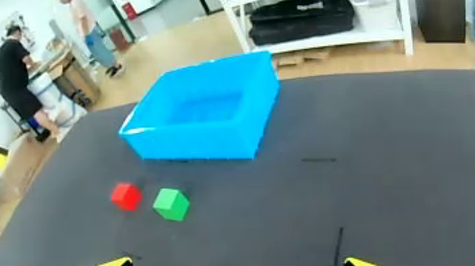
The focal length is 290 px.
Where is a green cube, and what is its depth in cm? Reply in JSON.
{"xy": [171, 204], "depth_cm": 35.0}
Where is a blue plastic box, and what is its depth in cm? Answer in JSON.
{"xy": [204, 111], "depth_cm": 50.8}
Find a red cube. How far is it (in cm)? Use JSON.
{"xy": [125, 197], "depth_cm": 40.3}
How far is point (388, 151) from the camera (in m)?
0.313
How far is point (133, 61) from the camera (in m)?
3.327
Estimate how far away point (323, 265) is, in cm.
25.9
